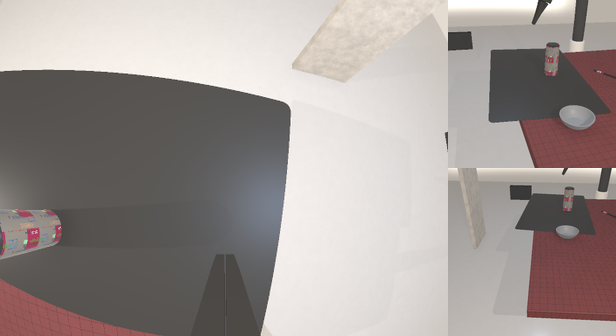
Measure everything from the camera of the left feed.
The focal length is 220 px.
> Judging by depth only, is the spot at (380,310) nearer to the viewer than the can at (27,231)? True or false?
false
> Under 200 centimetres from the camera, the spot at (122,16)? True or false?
true
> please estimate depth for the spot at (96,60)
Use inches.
44.1 inches
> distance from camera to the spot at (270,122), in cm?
33.1 centimetres
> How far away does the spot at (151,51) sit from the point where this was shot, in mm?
1182 millimetres
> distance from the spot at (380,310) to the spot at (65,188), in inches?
77.0 inches
